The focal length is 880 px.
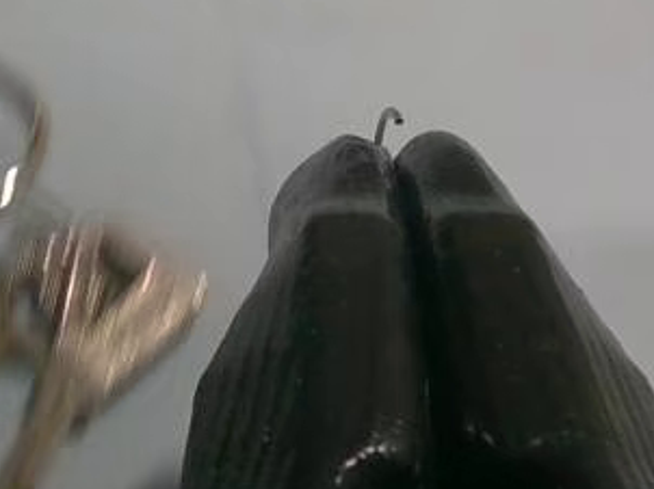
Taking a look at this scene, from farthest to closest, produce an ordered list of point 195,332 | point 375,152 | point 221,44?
point 221,44, point 195,332, point 375,152

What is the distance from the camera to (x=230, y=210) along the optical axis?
152mm

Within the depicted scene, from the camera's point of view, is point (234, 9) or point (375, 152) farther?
point (234, 9)

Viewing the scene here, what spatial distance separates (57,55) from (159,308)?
0.063m

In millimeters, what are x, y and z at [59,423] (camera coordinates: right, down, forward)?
(-37, 24, 124)

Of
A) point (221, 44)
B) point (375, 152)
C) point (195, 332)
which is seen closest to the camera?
point (375, 152)

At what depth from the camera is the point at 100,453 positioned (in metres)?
0.123

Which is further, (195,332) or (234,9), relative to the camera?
(234,9)

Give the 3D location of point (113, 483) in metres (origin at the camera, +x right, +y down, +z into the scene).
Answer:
(-0.028, 0.031, 0.121)

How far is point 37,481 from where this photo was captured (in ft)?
0.394

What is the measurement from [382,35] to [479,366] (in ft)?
0.457

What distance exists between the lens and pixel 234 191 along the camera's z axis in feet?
0.509

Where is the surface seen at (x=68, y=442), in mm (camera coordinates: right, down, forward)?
(-35, 26, 123)

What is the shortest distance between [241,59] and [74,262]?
2.39 inches

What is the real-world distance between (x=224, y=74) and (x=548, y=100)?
0.070 m

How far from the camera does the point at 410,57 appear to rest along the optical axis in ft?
0.619

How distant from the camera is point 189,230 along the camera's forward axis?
0.148 meters

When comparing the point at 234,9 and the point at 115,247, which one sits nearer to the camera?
the point at 115,247

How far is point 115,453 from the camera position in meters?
0.123

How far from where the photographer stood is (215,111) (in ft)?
0.548

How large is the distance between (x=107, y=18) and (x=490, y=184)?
0.119m

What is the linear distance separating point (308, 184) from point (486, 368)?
38 mm

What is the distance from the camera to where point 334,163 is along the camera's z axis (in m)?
0.103
